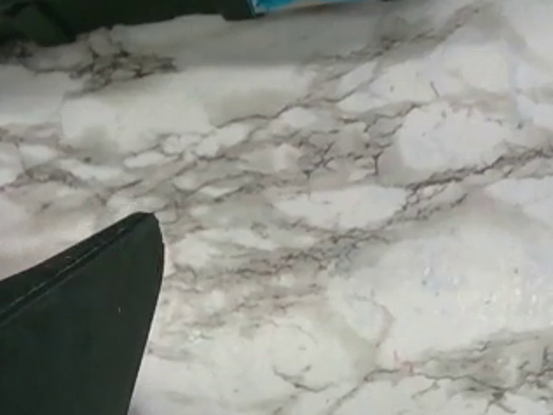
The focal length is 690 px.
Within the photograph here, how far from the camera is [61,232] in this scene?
429 mm

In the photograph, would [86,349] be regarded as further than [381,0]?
No

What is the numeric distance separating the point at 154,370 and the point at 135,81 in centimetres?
17.5

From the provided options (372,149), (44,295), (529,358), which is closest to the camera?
(44,295)

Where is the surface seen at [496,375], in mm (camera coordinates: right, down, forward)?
(119, 91, 367)

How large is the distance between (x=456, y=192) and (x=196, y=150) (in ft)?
0.52

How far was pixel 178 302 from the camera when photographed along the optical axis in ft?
1.34

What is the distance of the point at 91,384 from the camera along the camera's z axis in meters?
0.12

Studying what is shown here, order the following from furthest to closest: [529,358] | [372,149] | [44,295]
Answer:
[372,149]
[529,358]
[44,295]

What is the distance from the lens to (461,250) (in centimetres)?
38.4

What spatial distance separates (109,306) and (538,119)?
0.33m

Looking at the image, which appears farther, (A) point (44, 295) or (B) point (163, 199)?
(B) point (163, 199)

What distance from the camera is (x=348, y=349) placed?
38.4 cm

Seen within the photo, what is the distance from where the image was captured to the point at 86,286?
0.12m

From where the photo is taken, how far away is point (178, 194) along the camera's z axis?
422 millimetres

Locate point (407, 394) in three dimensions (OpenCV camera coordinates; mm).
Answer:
(71, 101, 374)

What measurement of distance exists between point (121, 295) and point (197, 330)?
10.70 inches

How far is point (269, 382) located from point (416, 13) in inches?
9.40

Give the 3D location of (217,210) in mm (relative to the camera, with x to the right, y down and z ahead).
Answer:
(-34, 1, 415)

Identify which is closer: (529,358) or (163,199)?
(529,358)

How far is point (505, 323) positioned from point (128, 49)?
0.29m

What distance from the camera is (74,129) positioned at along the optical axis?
1.453ft

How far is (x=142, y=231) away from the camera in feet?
0.48
